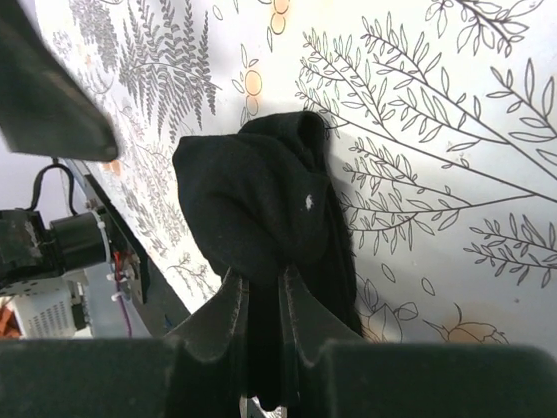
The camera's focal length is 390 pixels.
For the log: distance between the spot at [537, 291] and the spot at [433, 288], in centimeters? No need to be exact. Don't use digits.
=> three centimetres
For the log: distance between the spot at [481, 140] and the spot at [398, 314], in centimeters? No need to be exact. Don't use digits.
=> seven centimetres
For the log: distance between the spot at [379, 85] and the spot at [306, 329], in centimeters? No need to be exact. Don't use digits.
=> eight centimetres
